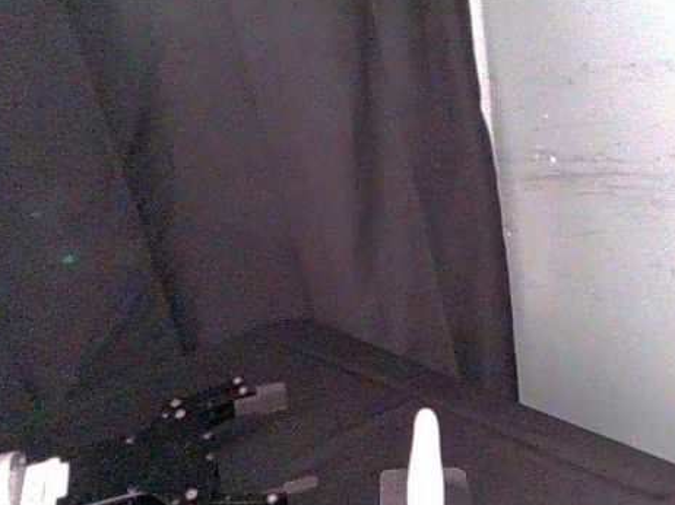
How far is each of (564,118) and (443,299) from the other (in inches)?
12.79

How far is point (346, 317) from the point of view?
89.1 cm

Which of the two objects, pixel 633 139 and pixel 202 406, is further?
pixel 633 139

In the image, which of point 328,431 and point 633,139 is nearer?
point 328,431

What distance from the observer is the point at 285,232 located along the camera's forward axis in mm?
842

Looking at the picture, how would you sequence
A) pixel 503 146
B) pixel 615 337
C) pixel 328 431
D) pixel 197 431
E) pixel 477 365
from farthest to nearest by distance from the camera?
pixel 477 365, pixel 503 146, pixel 615 337, pixel 328 431, pixel 197 431

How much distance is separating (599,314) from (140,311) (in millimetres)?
623

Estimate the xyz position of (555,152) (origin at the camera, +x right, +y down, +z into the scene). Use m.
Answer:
(0.300, -0.137, 0.771)

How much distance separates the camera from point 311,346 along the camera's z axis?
0.75m

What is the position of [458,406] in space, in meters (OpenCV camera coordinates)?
(0.117, 0.149, 0.544)

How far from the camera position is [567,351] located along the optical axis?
2.761ft

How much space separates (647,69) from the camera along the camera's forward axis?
0.64 m

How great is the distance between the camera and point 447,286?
2.922 feet

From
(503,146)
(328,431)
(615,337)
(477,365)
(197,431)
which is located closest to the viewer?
(197,431)

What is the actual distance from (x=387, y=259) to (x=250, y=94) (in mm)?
309

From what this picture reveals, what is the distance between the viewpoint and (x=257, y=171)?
2.631ft

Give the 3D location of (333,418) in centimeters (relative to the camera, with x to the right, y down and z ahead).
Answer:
(-0.3, 16.6, 57.3)

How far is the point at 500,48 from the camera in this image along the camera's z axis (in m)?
0.80

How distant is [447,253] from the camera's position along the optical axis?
876 mm

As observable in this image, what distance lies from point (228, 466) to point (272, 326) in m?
0.33

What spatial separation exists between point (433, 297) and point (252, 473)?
18.39 inches

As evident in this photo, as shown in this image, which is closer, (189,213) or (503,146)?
(189,213)

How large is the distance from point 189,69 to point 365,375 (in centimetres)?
43.5
